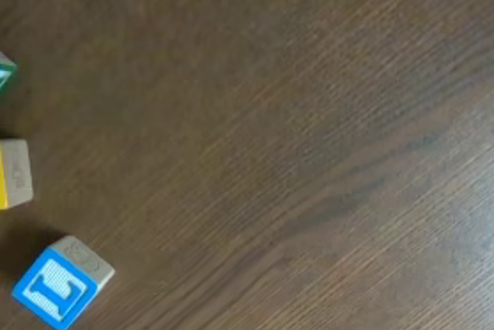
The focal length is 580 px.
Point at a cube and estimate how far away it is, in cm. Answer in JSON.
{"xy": [68, 274], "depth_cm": 26.5}
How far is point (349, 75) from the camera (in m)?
0.282
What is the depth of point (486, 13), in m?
0.278
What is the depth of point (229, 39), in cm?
27.7
